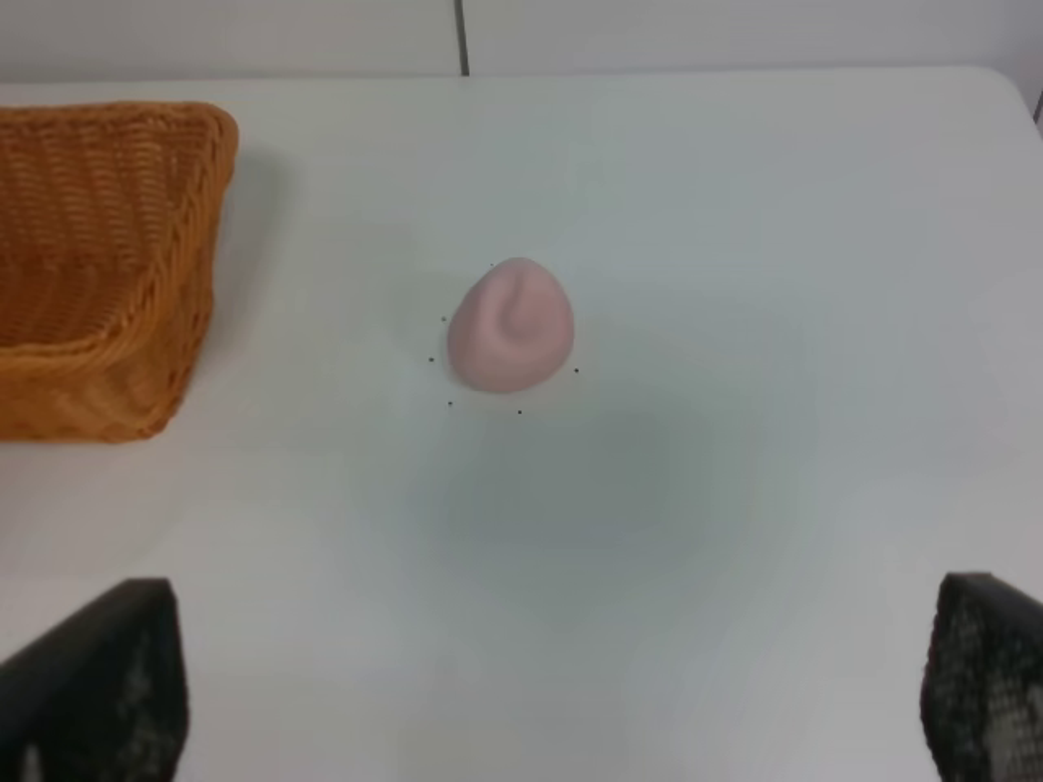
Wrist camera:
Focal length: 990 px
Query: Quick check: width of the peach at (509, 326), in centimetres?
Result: 7.1 cm
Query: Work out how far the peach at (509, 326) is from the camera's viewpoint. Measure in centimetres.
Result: 48.0 cm
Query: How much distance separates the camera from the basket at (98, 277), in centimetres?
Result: 56.3 cm
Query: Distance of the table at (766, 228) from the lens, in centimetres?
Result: 57.8 cm
